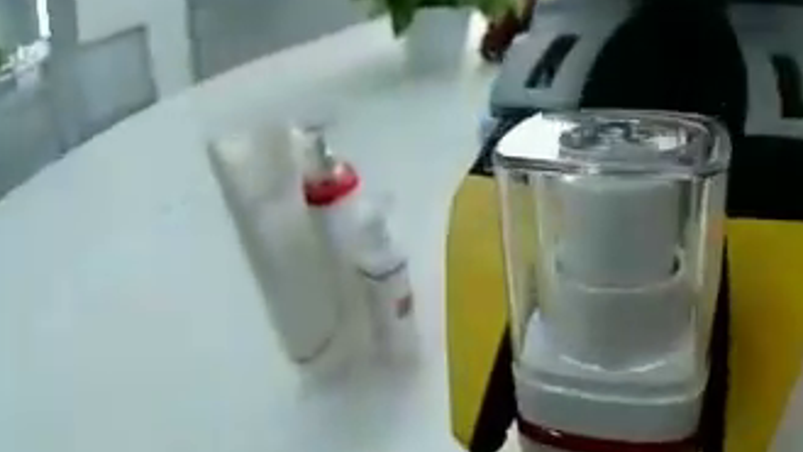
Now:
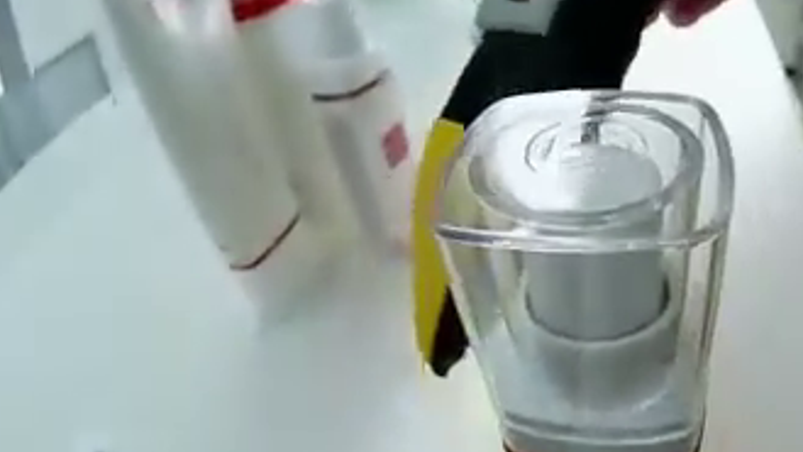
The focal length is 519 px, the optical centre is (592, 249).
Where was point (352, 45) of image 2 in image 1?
[382, 246]
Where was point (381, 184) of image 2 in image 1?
[393, 326]
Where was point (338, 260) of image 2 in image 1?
[357, 359]
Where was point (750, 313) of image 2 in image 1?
out of view
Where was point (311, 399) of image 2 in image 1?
[332, 451]
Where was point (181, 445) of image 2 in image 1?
out of view
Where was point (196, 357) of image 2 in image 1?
[252, 405]
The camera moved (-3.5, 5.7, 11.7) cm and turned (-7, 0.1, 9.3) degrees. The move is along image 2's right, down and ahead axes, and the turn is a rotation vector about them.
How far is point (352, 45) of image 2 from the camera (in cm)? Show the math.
Match in image 1: (382, 246)
Lens distortion: too large to triangulate
Estimated depth ≈ 16.1 cm
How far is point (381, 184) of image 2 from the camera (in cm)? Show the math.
Match in image 1: (393, 326)
Lens distortion: too large to triangulate
Estimated depth ≈ 19.0 cm
